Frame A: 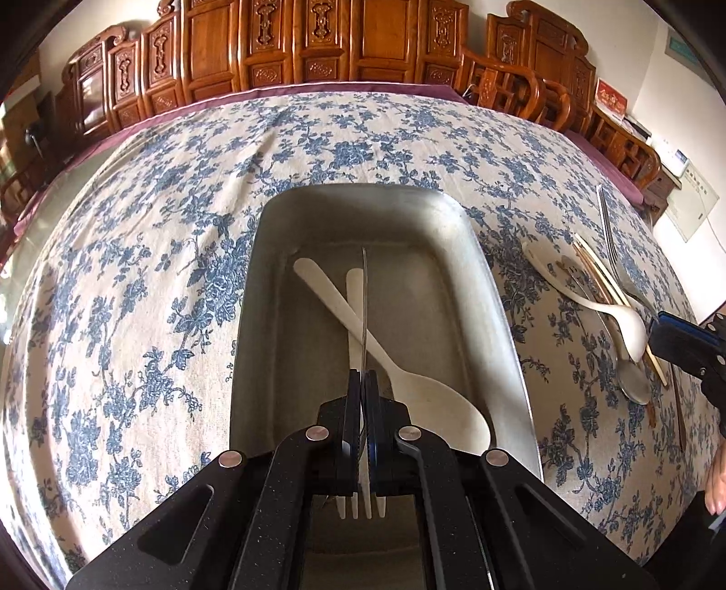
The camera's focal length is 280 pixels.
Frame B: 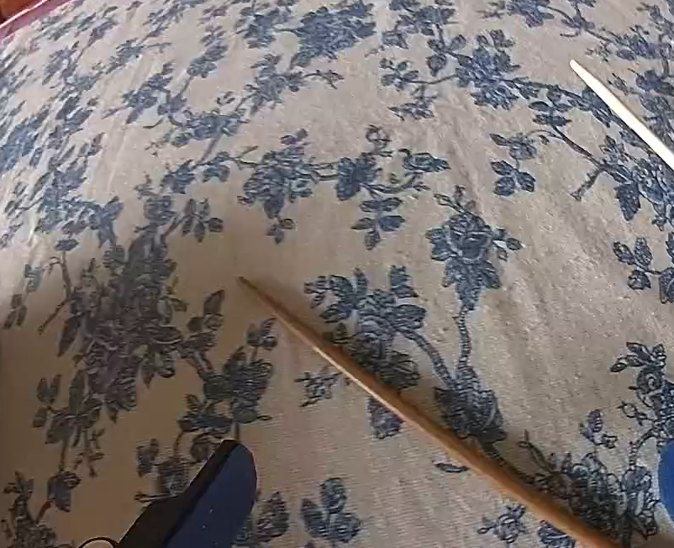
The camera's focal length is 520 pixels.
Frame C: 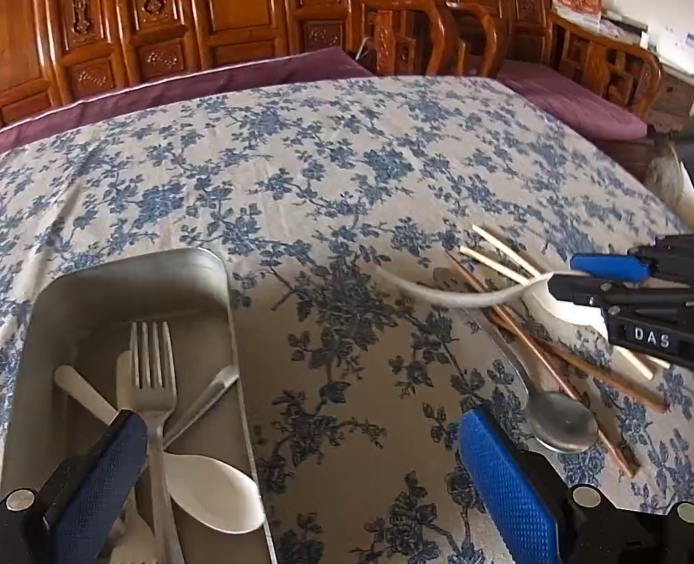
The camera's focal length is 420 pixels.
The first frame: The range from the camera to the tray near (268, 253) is 0.155 m.
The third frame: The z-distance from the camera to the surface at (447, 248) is 0.324 m.
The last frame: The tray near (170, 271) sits 0.234 m from the camera.
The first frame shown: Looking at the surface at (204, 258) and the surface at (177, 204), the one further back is the surface at (177, 204).
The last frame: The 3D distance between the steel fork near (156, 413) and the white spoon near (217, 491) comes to 0.061 m.
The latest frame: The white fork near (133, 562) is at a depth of 0.143 m.
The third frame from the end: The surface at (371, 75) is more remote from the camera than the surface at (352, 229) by 0.628 m.
